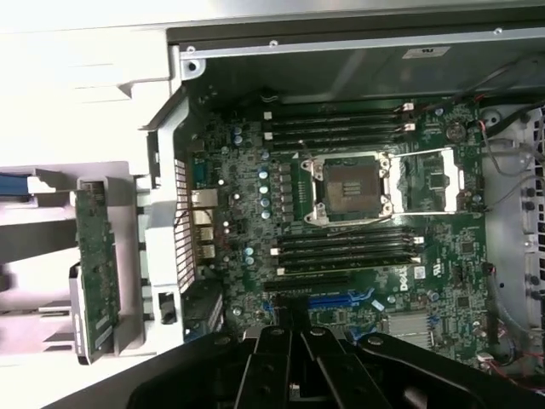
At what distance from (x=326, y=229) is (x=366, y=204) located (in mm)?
49

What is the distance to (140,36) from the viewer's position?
0.197 meters

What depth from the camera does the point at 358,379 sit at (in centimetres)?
7.9

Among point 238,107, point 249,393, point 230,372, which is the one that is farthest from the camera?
point 238,107

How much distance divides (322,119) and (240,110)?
0.279 feet

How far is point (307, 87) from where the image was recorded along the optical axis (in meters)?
0.303

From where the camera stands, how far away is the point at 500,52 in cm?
24.2

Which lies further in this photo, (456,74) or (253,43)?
(456,74)

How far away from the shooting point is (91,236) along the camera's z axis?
11.91 inches

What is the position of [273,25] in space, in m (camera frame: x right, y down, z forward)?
(0.001, -0.109, 0.199)

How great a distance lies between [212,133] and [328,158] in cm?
12.3

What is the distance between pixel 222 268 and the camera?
35.0 cm

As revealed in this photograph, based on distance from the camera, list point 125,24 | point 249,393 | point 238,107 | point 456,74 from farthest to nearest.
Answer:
point 238,107 → point 456,74 → point 125,24 → point 249,393

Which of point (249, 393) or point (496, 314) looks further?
point (496, 314)

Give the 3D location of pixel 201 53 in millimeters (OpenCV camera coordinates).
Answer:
(-42, -93, 199)

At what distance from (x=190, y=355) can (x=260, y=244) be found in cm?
25.8

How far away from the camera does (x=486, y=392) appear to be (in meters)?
0.076

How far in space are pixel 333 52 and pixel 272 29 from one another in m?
0.049

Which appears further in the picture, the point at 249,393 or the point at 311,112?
the point at 311,112

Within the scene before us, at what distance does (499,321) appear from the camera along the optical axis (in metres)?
0.357

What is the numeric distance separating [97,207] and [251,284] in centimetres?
16.8

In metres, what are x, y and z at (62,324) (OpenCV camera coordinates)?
(-0.228, 0.126, 0.362)

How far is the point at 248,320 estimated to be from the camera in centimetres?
35.4
